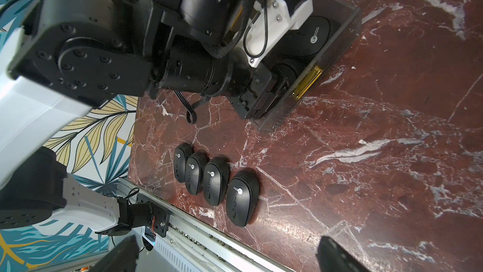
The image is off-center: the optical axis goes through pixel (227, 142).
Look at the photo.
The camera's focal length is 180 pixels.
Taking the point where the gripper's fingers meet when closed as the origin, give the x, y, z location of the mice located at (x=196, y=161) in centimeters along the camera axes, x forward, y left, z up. [33.4, 6.8, 0.4]
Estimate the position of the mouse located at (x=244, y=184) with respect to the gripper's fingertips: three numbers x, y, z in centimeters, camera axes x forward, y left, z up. [24.0, -3.3, -2.5]
